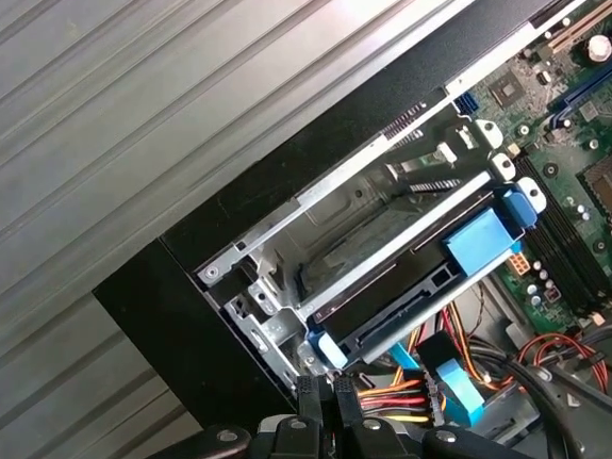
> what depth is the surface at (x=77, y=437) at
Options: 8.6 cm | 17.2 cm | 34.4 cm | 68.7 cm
34.4 cm
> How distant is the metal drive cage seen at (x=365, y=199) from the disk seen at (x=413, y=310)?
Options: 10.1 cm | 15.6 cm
15.6 cm
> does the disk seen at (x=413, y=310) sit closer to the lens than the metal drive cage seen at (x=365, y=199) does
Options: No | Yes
Yes
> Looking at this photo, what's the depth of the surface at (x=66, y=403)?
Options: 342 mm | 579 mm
342 mm
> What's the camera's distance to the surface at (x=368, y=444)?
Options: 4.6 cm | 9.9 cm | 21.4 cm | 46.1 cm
9.9 cm
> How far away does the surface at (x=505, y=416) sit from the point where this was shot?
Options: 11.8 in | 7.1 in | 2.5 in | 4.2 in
11.8 in
